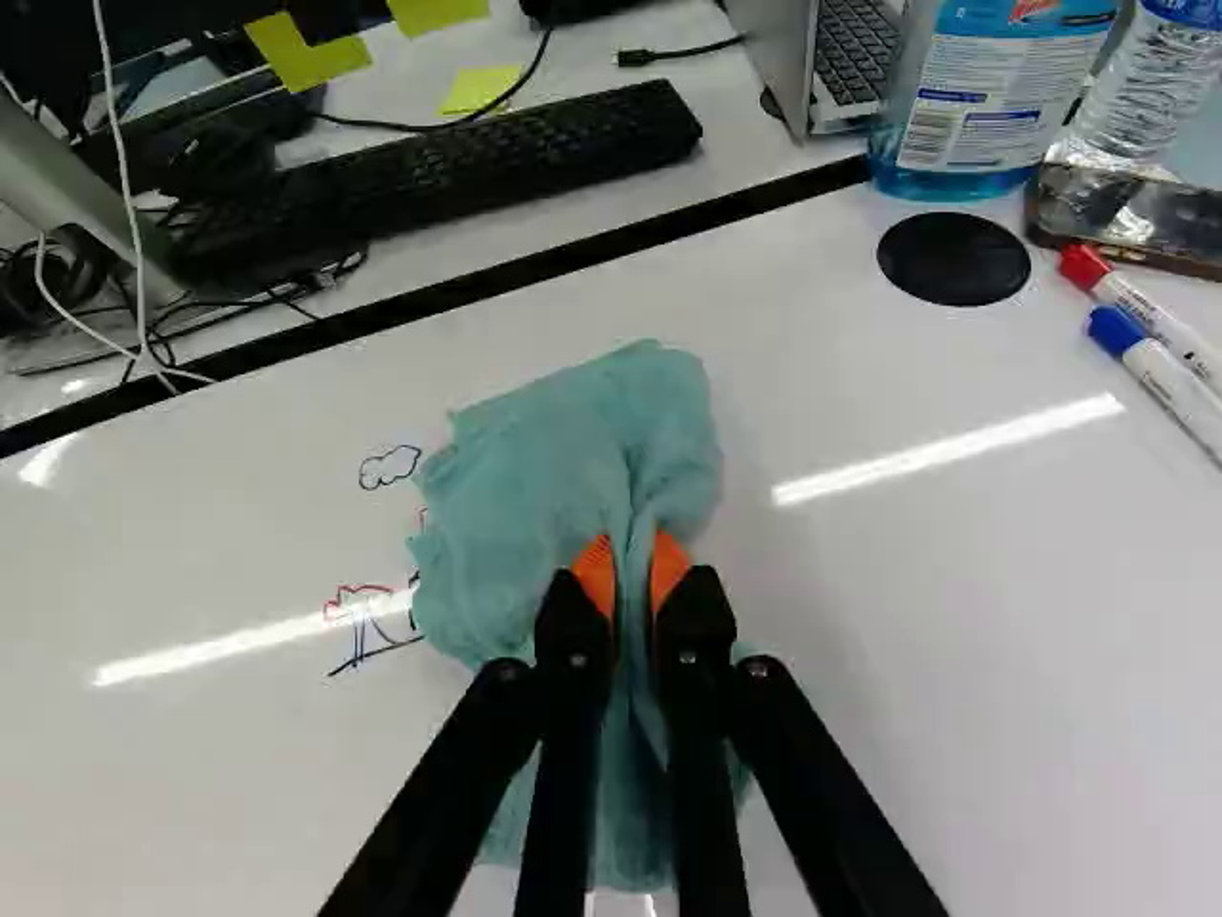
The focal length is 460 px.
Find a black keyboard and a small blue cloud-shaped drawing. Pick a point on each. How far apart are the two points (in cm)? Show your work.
Black keyboard: pixel (316, 211), depth: about 36.0 cm
Small blue cloud-shaped drawing: pixel (392, 467), depth: about 28.3 cm
Difference across the image: about 23.1 cm
Depth difference = 36.0 - 28.3 = 7.7 cm
Total distance = sqrt(difference across the image^2 + depth difference^2) = sqrt(23.1^2 + 7.7^2) = 24.3 cm
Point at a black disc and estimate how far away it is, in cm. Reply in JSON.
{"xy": [951, 258], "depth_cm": 29.4}
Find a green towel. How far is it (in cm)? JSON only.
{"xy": [600, 447], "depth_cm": 21.8}
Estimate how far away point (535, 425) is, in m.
0.224
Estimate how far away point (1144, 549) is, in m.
0.202
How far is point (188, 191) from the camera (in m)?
0.425
